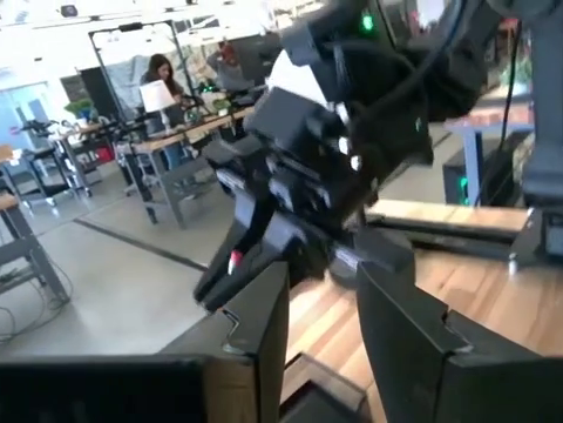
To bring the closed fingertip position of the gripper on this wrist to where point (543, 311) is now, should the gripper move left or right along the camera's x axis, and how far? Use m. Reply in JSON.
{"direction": "right", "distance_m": 0.340}

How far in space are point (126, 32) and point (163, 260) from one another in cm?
244.5

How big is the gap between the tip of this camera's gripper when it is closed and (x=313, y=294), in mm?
580

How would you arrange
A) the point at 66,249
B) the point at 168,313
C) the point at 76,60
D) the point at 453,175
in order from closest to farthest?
the point at 453,175, the point at 168,313, the point at 66,249, the point at 76,60

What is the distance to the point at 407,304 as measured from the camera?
76mm

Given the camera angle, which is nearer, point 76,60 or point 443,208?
point 443,208

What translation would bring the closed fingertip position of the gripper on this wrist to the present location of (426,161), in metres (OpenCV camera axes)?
(0.082, -0.053, 0.140)

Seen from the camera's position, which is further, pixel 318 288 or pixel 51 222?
pixel 51 222

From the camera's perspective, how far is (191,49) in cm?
452.4

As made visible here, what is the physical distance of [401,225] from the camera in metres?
0.781

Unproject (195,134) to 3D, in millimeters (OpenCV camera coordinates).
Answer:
(-843, -753, 3766)

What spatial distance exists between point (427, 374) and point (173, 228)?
3.997m

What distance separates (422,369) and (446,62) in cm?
21.2

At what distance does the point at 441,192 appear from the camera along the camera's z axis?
2918 mm

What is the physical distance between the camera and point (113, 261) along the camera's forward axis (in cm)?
344.7

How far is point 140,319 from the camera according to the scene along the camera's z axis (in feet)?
7.977

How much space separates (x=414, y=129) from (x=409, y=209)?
64.7cm

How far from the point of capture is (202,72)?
14.511 ft

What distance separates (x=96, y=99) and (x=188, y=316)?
2.648 metres

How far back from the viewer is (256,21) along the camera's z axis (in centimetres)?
518.0

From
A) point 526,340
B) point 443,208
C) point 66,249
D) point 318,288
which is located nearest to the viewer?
point 526,340

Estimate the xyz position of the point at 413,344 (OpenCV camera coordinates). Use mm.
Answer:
(24, 25, 69)

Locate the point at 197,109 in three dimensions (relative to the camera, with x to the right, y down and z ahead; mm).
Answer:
(-887, -1077, 4075)

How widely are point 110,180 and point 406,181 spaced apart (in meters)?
4.711

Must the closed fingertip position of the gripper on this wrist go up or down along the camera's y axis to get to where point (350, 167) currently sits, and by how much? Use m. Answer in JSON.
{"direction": "up", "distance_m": 0.048}

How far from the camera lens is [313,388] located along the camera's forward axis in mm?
482

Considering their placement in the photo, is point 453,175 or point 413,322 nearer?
point 413,322
